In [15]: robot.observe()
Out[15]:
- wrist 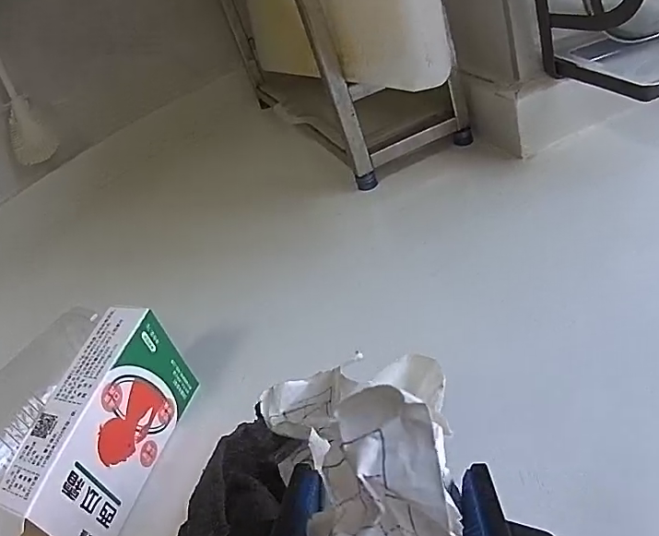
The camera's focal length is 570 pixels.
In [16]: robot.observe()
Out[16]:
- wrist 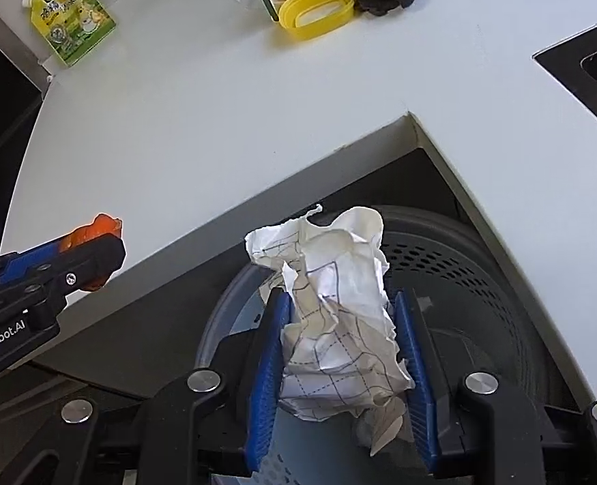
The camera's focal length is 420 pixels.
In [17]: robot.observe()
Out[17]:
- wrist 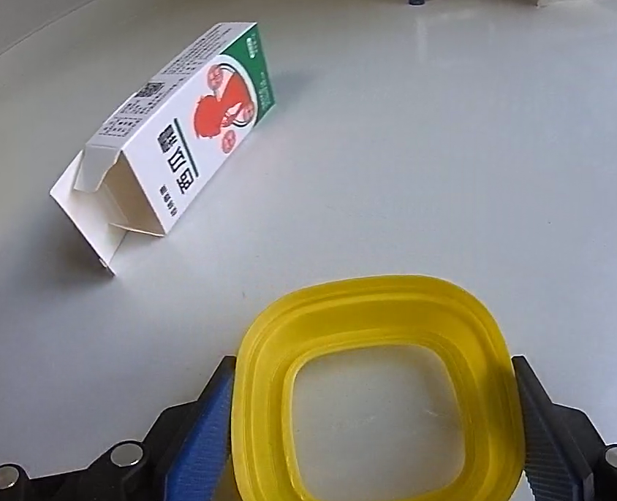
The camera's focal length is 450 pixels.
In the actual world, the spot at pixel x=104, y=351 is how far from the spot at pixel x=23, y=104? Approximately 0.329 m
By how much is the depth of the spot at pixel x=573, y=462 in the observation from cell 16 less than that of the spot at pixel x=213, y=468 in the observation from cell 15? 0.094 m
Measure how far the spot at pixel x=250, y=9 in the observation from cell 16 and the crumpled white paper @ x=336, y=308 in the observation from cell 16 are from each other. Approximately 0.425 m
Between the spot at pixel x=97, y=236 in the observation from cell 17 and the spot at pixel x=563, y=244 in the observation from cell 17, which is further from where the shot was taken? The spot at pixel x=97, y=236 in the observation from cell 17
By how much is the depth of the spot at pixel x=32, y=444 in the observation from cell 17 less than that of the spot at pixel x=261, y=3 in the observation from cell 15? 0.244 m
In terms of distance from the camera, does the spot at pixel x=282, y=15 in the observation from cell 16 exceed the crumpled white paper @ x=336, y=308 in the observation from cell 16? Yes
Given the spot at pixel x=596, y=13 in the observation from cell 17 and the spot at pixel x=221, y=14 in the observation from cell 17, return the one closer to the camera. The spot at pixel x=596, y=13 in the observation from cell 17
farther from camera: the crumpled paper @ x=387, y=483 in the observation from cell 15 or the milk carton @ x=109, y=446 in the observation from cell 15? The milk carton
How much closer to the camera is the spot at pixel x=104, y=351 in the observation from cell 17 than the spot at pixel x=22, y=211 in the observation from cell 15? 0.306 m
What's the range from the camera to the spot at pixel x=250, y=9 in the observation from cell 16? Approximately 0.422 m
